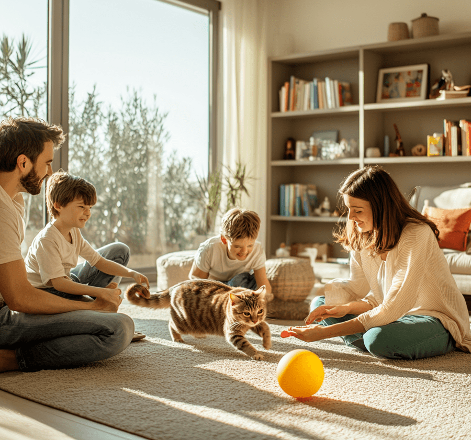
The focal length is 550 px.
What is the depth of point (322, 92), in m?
5.008
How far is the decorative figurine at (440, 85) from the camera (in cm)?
437.5
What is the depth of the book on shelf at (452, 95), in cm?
429.7
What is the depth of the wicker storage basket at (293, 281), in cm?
317.6
